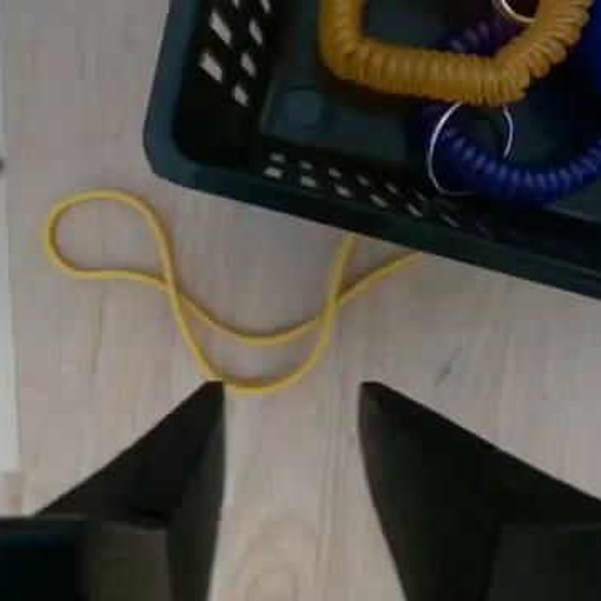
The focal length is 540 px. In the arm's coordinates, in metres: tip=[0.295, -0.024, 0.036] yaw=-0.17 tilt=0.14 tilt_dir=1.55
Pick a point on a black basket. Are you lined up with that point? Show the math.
Black basket: pixel (271, 136)
Spot straight below the gripper: (279, 341)
Gap right in the image ≈ -0.003 m
Gap up in the image ≈ 0.055 m
Image right, in the arm's axes = (cos(yaw), sin(yaw)) = (cos(-0.17), sin(-0.17)) = (0.986, -0.169)
Image up, in the arm's axes = (-sin(yaw), cos(yaw)) = (0.169, 0.986)
Move = gap right × image right + gap up × image up = -0.003 × (0.986, -0.169) + 0.055 × (0.169, 0.986) = (0.006, 0.055) m
New position = tip + move = (0.295, -0.024) + (0.006, 0.055) = (0.301, 0.031) m
Length of the move = √(0.006² + 0.055²) = 0.055 m
Lined up (within 0.02 m)? 0.055 ≥ 0.02, so no
